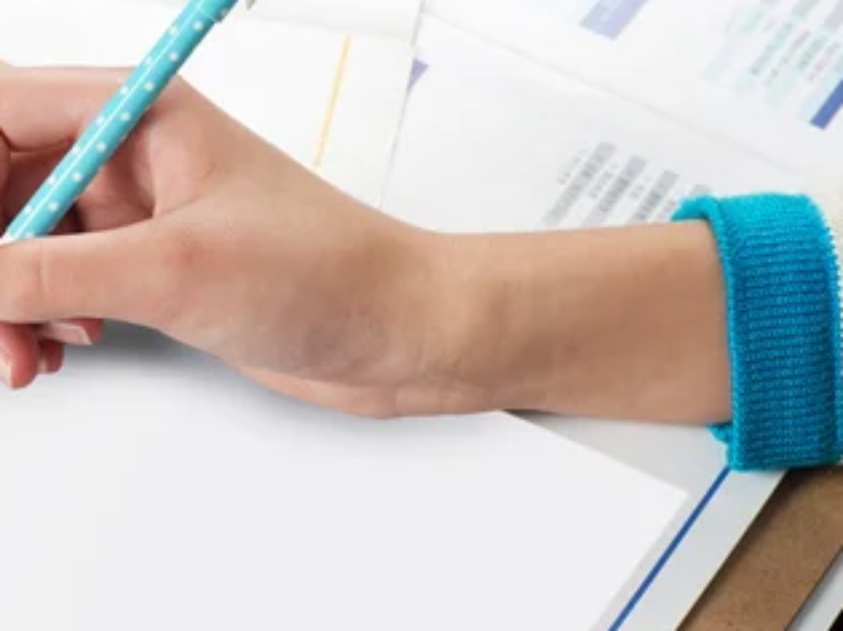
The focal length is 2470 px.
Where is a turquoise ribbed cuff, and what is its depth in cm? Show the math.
Position in the image: (780, 330)
Edges: (764, 196), (793, 466)
Size in pixels = √((793 - 764)² + (466 - 196)²) = 272 px
Real size ≈ 6.6 cm
Distance from the camera = focal length × real size / size in pixels = 2470 × 6.6 / 272 = 59.9 cm
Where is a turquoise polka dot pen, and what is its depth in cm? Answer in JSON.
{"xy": [169, 57], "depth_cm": 57.1}
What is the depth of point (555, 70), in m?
0.68
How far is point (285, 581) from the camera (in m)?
0.57
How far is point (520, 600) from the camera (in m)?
0.56
